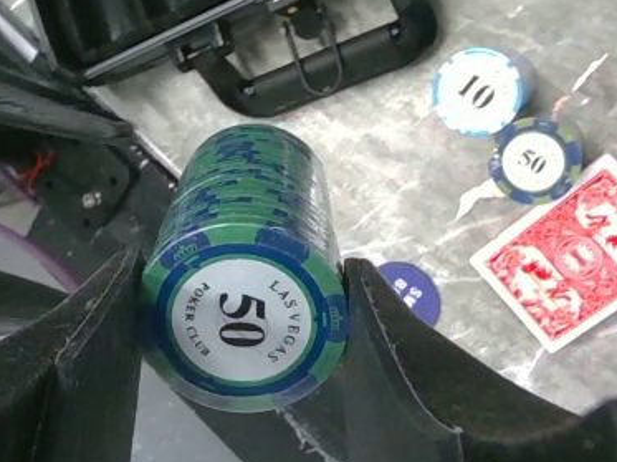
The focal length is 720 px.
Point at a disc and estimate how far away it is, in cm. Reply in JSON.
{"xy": [536, 163], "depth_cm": 32.3}
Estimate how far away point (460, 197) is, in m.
0.405
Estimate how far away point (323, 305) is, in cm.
13.0
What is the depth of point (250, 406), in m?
0.138
